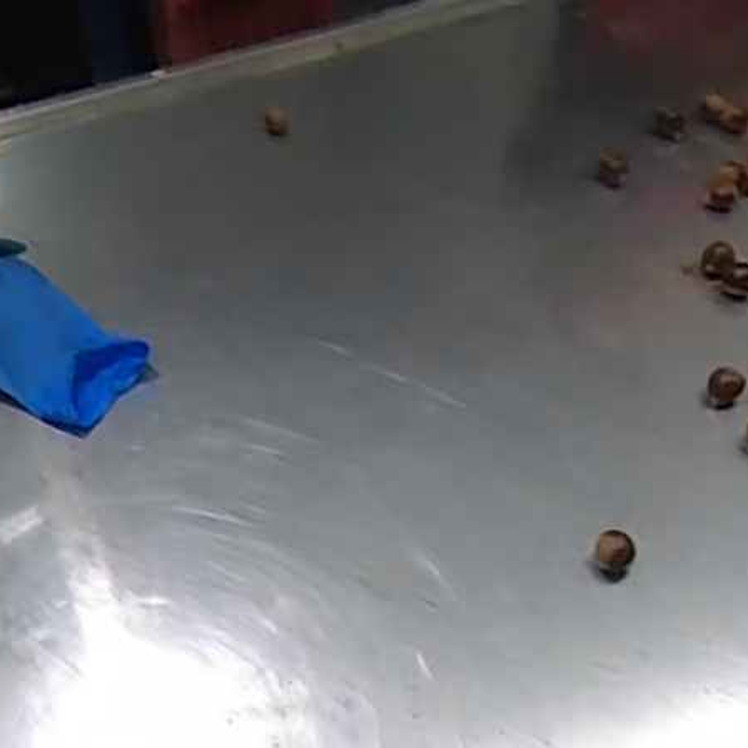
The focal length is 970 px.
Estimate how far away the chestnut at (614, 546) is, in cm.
54.7
